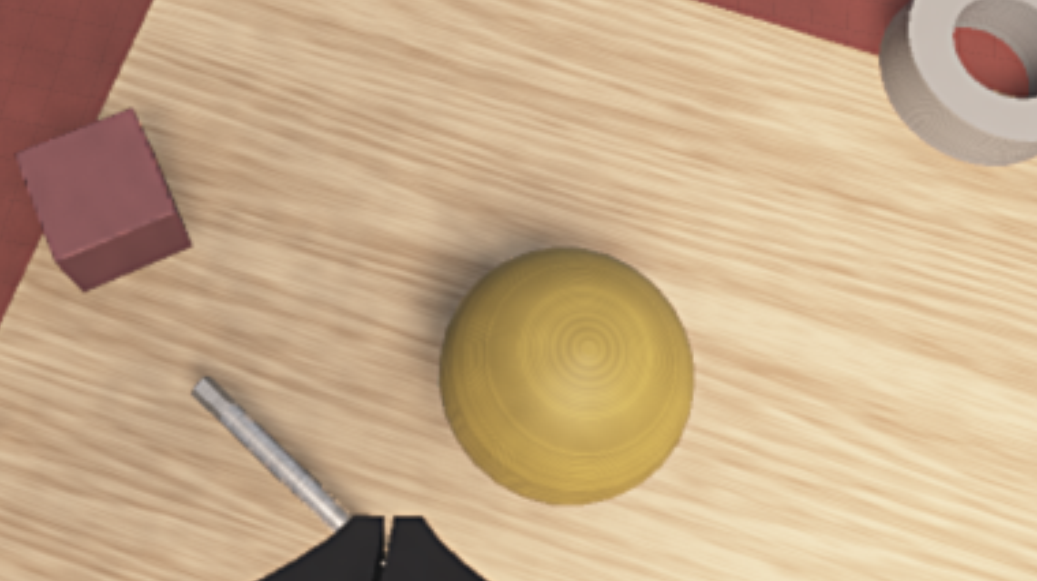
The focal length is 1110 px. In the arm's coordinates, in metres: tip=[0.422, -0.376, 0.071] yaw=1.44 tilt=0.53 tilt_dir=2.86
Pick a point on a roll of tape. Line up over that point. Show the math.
Roll of tape: pixel (1024, 25)
Going straight down, the gripper lands at: (376, 558)
Gap right in the image ≈ 0.179 m
Gap up in the image ≈ 0.149 m
Image right, in the arm's axes = (cos(yaw), sin(yaw)) = (cos(1.44), sin(1.44)) = (0.130, 0.991)
Image up, in the arm's axes = (-sin(yaw), cos(yaw)) = (-0.991, 0.130)
Move = gap right × image right + gap up × image up = 0.179 × (0.130, 0.991) + 0.149 × (-0.991, 0.130) = (-0.124, 0.197) m
Target = tip + move = (0.422, -0.376) + (-0.124, 0.197) = (0.298, -0.179) m
Distance to move = √((-0.124)² + 0.197²) = 0.233 m
Already lined up (within 0.02 m)? 0.233 ≥ 0.02, so no
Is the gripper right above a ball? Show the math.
Ball: pixel (566, 375)
Going straight down, the gripper lands at: (376, 558)
Gap right in the image ≈ 0.037 m
Gap up in the image ≈ 0.035 m
Image right, in the arm's axes = (cos(yaw), sin(yaw)) = (cos(1.44), sin(1.44)) = (0.130, 0.991)
Image up, in the arm's axes = (-sin(yaw), cos(yaw)) = (-0.991, 0.130)
Move = gap right × image right + gap up × image up = 0.037 × (0.130, 0.991) + 0.035 × (-0.991, 0.130) = (-0.030, 0.041) m
Target = tip + move = (0.422, -0.376) + (-0.030, 0.041) = (0.392, -0.335) m
Distance to move = √((-0.030)² + 0.041²) = 0.051 m
Lined up (within 0.02 m)? 0.051 ≥ 0.02, so no
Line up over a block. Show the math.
Block: pixel (102, 200)
Going straight down, the gripper lands at: (376, 558)
Gap right in the image ≈ -0.070 m
Gap up in the image ≈ 0.078 m
Image right, in the arm's axes = (cos(yaw), sin(yaw)) = (cos(1.44), sin(1.44)) = (0.130, 0.991)
Image up, in the arm's axes = (-sin(yaw), cos(yaw)) = (-0.991, 0.130)
Move = gap right × image right + gap up × image up = -0.070 × (0.130, 0.991) + 0.078 × (-0.991, 0.130) = (-0.086, -0.059) m
Target = tip + move = (0.422, -0.376) + (-0.086, -0.059) = (0.336, -0.435) m
Distance to move = √((-0.086)² + (-0.059)²) = 0.104 m
Already lined up (within 0.02 m)? 0.104 ≥ 0.02, so no
